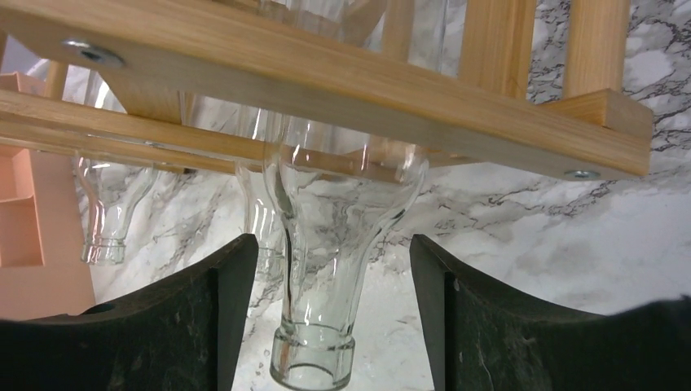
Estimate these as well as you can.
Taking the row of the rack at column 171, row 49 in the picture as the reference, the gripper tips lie below it.
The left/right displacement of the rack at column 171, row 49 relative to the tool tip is 1.9 centimetres to the left.
